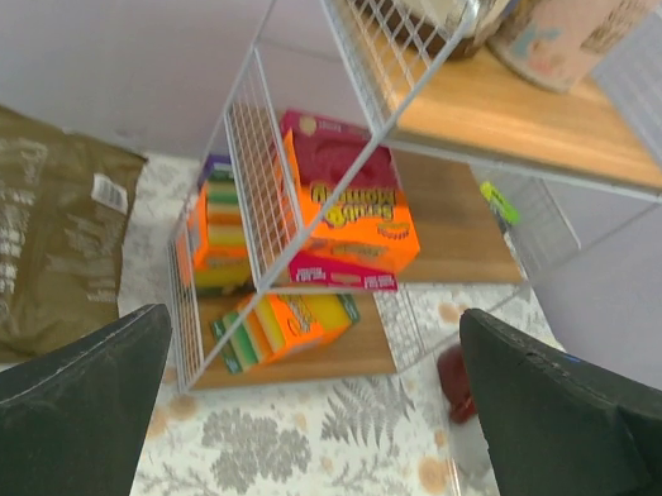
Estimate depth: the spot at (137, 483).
47.3 centimeters

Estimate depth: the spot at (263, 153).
42.7 centimeters

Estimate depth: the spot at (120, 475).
11.1 centimeters

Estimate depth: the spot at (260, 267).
38.2 centimeters

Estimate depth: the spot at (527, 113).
34.8 centimeters

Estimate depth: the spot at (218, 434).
53.6 centimeters

